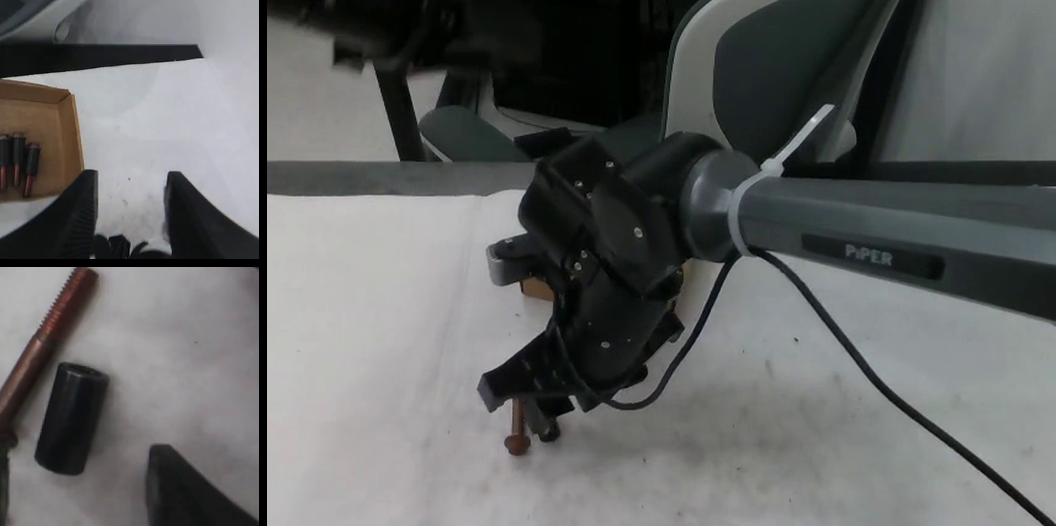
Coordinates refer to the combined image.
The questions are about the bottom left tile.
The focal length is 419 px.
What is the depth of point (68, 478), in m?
0.152
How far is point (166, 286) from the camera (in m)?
0.140
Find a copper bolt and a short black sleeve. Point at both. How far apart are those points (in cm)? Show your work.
Copper bolt: pixel (33, 363), depth ≈ 14.2 cm
Short black sleeve: pixel (72, 417), depth ≈ 13.6 cm
Offset in the image plane ≈ 2.2 cm
Depth offset = 14.2 - 13.6 = 0.6 cm
Straight-line distance = √(offset in the image plane² + depth offset²) = √(2.2² + 0.6²) = 2.3 cm
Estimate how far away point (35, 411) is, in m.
0.153
